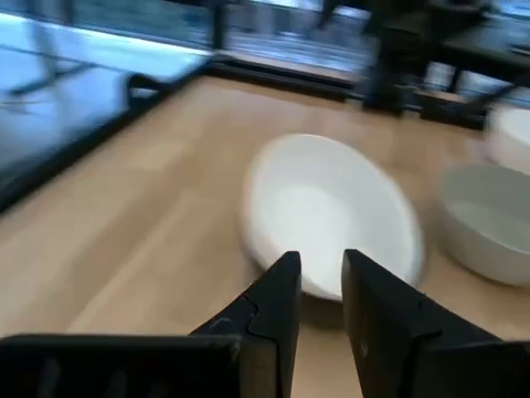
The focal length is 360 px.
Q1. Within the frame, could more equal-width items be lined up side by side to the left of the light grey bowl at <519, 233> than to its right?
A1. yes

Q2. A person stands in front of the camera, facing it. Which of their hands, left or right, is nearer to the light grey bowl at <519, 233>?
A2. left

